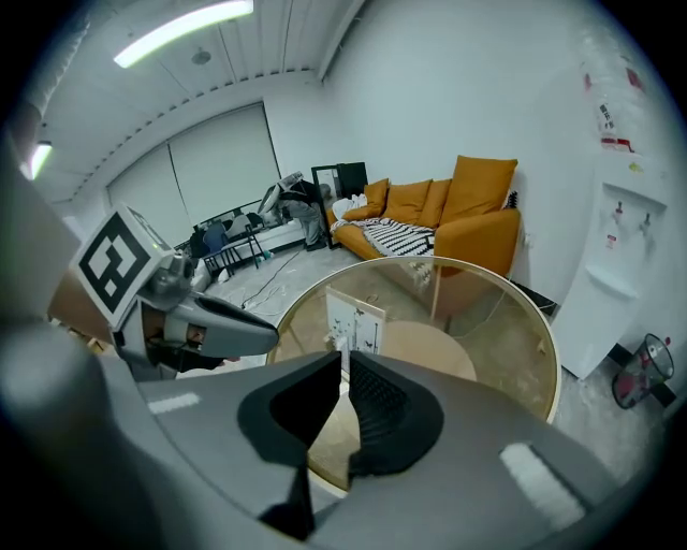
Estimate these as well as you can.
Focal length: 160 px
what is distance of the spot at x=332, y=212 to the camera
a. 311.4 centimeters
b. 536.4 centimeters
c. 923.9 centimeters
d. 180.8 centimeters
d
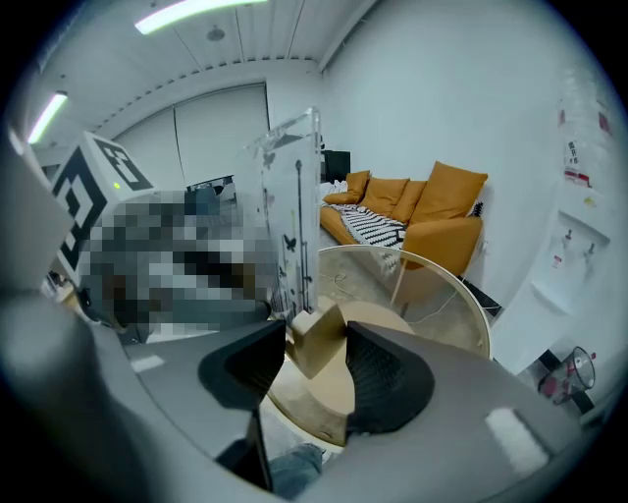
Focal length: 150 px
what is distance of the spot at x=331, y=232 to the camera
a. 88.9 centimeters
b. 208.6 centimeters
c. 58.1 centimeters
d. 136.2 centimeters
d
